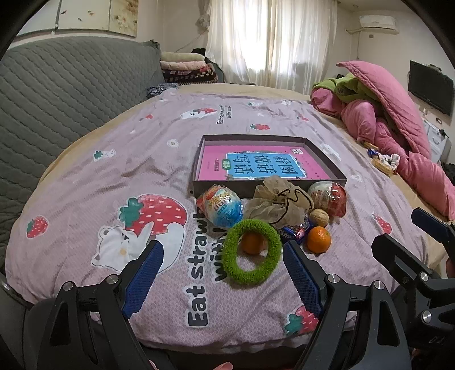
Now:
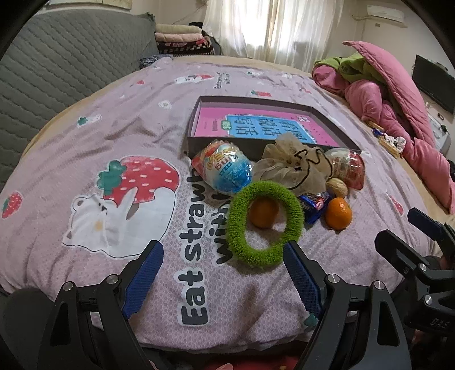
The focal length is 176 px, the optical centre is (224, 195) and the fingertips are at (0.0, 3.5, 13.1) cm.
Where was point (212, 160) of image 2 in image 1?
[211, 203]
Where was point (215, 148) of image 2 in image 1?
[214, 192]
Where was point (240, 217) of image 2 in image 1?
[232, 246]
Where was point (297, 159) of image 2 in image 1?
[281, 197]
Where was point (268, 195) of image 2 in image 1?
[254, 230]
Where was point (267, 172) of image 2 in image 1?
[255, 210]
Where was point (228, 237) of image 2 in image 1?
[223, 261]
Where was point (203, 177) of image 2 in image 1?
[205, 215]
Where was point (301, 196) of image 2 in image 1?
[284, 228]
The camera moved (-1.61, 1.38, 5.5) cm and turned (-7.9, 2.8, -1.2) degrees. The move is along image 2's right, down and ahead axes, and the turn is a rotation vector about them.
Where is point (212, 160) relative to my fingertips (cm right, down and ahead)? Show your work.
In image 1: (211, 203)
Lens distortion: small
Corrected for the turn = (211, 203) rotated by (7.9, -2.8, 1.2) degrees = (202, 178)
Disparity in y = 178 - 160 = 18 px
Pixels from centre = 178 - 195 = -17 px
Depth = (focal length * move down - pixels from centre * move ahead) / disparity = (176 * 1.38 - (-17) * 5.5) / 18 = (242.88 - (-93.5)) / 18 = 336.38 / 18 = 18.7 cm
Right of the camera = (x - centre x) * depth / focal length = (212 - 224) * 18.7 / 176 = -1.3 cm
Down from the camera = (y - centre y) * depth / focal length = (160 - 195) * 18.7 / 176 = -3.7 cm
From the fingertips = (right, down, depth) - fingertips = (-1.3, -3.7, 18.7) - (0.0, 3.5, 13.1) = (-1.3, -7.2, 5.6) cm
Between the fingers? no
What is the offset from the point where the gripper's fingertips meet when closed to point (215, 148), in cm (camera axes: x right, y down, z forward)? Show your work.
In image 1: (214, 192)
Lens distortion: too large to triangulate
Estimated depth ≈ 18.8 cm
Right of the camera = (x - centre x) * depth / focal length = (215 - 224) * 18.8 / 176 = -1.0 cm
Down from the camera = (y - centre y) * depth / focal length = (148 - 195) * 18.8 / 176 = -5.0 cm
From the fingertips = (right, down, depth) - fingertips = (-1.0, -5.0, 18.8) - (0.0, 3.5, 13.1) = (-1.0, -8.5, 5.7) cm
Between the fingers? no
